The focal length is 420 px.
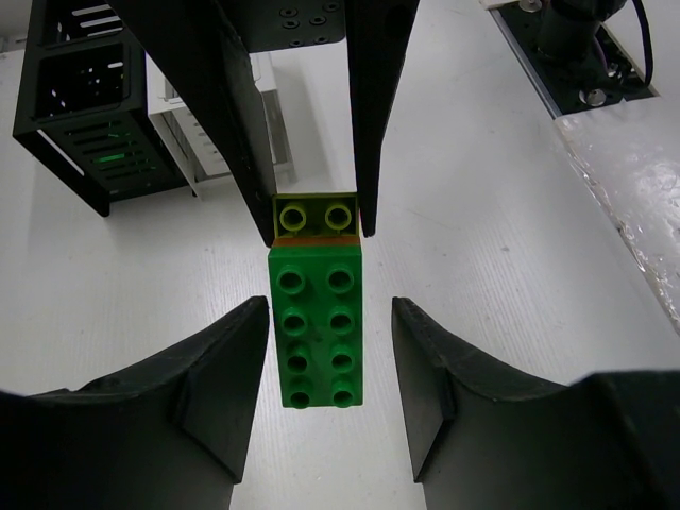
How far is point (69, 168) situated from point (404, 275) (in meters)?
0.336

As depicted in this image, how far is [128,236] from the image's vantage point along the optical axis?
17.23 inches

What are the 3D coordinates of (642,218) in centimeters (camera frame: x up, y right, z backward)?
(4.3, 30.1, -41.4)

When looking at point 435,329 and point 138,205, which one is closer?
point 435,329

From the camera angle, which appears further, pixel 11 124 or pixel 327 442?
pixel 11 124

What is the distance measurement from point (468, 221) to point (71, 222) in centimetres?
42.4

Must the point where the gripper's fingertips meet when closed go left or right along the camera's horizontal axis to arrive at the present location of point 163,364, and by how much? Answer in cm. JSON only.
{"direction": "left", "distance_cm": 3.2}

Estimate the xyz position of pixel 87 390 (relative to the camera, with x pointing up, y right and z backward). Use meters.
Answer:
(-0.023, -0.045, -0.073)

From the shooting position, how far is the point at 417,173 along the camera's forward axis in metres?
0.454

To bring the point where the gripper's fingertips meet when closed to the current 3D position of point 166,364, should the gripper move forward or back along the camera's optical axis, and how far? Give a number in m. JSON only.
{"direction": "back", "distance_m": 0.063}

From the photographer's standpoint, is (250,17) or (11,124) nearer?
(250,17)

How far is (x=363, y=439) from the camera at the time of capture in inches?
13.52

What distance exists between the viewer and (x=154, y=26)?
103 mm

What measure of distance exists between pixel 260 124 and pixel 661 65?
569 mm

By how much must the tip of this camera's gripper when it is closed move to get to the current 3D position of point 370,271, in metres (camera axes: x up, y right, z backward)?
(0.006, 0.032, -0.258)

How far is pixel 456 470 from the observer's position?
67mm

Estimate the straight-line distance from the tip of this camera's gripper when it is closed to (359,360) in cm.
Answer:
2.4

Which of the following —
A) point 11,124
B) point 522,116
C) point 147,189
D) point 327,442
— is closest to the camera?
point 327,442

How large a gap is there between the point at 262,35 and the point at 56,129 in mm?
285

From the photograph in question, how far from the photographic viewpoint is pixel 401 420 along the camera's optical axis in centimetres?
34.8

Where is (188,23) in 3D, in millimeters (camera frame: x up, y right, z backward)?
(60, -39, -104)

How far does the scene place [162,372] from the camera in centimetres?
8.2

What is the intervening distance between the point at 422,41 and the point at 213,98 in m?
0.507

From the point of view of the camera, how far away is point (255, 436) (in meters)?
0.348

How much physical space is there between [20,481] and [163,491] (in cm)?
3.3

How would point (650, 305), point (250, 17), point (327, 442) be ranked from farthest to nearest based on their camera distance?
point (650, 305) → point (327, 442) → point (250, 17)

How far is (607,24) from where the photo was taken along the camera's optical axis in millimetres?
533
